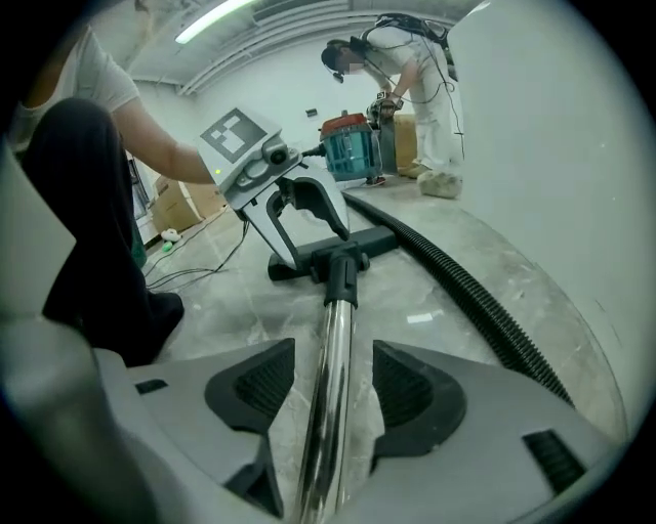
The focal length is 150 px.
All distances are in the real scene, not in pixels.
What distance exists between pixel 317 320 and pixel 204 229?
107.0cm

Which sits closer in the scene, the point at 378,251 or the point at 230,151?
the point at 230,151

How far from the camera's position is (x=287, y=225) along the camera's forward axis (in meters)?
0.523

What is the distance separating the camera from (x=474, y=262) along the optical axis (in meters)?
0.221

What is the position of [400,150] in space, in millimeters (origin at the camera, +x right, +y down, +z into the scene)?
(788, -1271, 1454)

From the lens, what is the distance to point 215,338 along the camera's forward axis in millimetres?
187

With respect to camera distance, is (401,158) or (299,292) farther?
(401,158)

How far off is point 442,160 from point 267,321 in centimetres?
120.6

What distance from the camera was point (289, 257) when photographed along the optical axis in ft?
0.545

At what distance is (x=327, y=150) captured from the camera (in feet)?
2.534

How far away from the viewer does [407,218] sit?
0.400 m

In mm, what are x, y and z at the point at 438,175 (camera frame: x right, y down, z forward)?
(408, -331, 475)

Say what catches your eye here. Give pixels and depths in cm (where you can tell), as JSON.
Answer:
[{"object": "teal vacuum canister", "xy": [350, 149], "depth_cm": 71.5}, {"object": "chrome wand", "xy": [328, 379]}]

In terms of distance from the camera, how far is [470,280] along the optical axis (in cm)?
16.3

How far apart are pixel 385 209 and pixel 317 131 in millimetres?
2443

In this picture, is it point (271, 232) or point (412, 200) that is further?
point (412, 200)

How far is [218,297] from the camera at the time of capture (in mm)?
264

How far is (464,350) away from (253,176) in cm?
30.7
